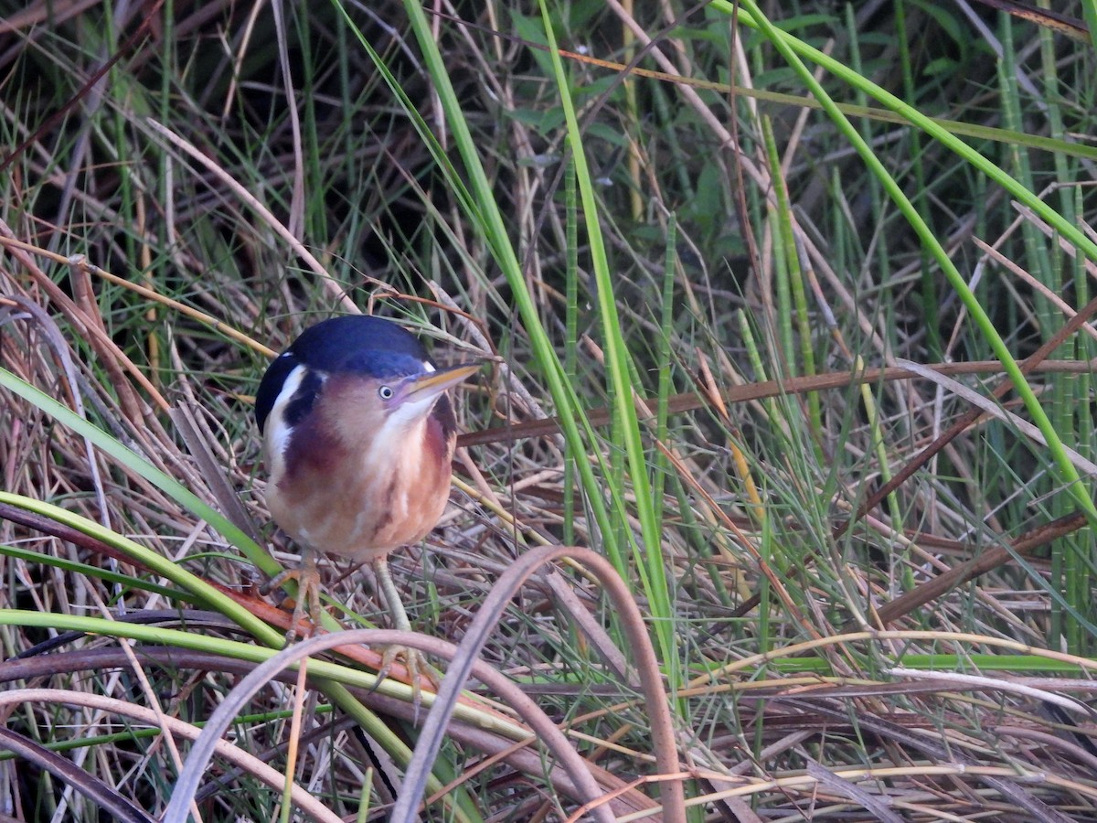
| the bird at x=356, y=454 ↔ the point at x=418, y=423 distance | 3.1 cm |
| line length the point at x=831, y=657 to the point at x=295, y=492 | 25.8 cm |
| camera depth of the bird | 88.1 cm |
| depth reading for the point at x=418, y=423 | 88.1 cm |
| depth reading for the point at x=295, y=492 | 89.2 cm |
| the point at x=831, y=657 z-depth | 82.6 cm |
